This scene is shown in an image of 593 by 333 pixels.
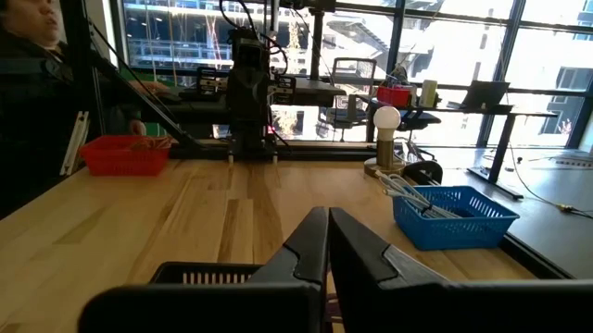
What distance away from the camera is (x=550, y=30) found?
3675 millimetres

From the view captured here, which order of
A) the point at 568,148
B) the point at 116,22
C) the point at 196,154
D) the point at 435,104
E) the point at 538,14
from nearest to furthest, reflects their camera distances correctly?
the point at 196,154 < the point at 435,104 < the point at 116,22 < the point at 538,14 < the point at 568,148

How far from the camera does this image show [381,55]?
11.795ft

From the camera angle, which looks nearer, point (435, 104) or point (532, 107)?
point (435, 104)

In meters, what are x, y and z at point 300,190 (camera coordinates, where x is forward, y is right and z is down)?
(0.605, -0.003, 0.047)

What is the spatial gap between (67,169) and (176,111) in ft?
1.56

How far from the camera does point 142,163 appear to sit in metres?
0.60

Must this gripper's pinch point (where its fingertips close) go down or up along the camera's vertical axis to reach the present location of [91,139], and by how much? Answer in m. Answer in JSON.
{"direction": "up", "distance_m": 0.081}

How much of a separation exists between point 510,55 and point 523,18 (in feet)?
1.43

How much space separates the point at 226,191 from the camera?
0.57m

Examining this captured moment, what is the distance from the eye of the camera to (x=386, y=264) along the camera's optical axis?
0.07 m

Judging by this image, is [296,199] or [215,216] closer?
[215,216]

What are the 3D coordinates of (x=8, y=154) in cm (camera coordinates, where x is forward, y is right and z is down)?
(67.5, -66.8, -2.9)

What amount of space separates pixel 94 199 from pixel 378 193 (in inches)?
20.54

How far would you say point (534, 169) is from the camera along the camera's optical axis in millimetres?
3632

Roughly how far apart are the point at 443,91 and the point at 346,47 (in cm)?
137.5

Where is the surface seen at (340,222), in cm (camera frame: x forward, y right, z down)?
(8.9, 1.1, 1.7)

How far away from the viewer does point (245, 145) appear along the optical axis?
758 mm

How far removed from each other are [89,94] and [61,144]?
0.533 feet

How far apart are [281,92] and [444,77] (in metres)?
3.78

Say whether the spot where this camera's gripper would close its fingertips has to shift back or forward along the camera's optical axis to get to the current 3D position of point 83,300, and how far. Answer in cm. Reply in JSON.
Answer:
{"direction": "forward", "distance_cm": 19.8}

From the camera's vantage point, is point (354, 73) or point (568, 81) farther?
point (568, 81)

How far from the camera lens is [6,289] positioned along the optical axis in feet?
1.03

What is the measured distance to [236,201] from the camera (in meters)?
0.54

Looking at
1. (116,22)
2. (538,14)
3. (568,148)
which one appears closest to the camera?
(116,22)

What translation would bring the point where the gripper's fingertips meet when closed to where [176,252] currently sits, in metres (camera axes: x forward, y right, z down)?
(0.281, -0.175, 0.094)

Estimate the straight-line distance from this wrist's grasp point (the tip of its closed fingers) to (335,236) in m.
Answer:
0.02
